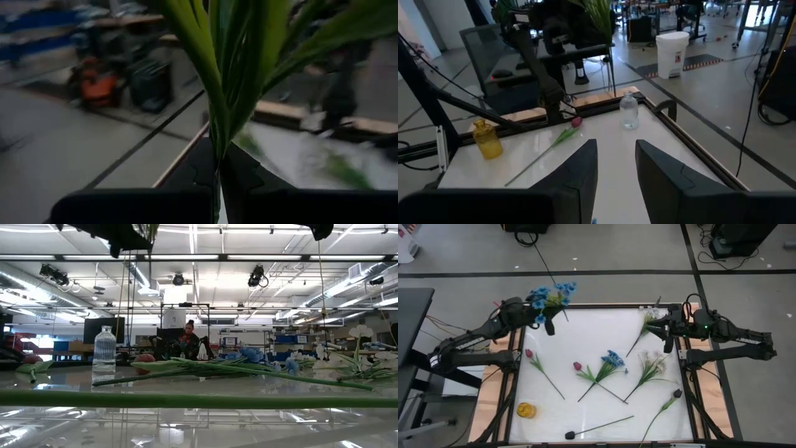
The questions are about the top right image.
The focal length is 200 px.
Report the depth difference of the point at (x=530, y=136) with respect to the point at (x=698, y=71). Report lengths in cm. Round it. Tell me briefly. That's about -245 centimetres.
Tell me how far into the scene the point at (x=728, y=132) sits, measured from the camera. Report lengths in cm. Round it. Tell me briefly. 190 centimetres or so.
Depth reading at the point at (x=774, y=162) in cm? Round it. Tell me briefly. Somewhere near 155 centimetres.
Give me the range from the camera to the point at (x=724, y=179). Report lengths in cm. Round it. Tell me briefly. It's roughly 48 centimetres from the lens.
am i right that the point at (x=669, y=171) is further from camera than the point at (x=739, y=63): no
